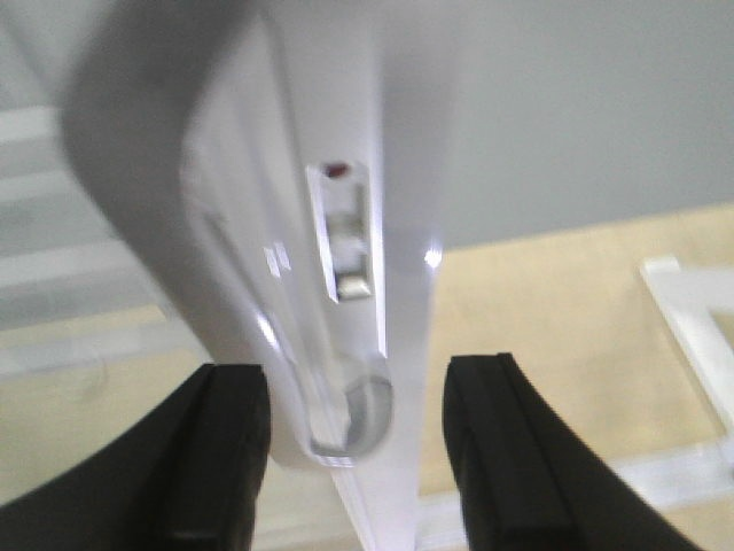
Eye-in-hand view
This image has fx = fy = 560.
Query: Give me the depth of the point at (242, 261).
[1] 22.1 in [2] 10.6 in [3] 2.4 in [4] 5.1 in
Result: 4
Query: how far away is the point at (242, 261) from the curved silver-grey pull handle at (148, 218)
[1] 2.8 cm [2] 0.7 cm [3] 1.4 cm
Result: 1
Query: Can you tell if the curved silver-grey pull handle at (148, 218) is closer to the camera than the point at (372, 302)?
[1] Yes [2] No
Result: 1
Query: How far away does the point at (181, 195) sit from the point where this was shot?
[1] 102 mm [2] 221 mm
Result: 1
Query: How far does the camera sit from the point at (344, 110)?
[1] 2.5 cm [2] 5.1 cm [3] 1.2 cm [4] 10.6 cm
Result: 4
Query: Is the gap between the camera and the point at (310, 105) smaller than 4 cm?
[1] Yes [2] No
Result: 2
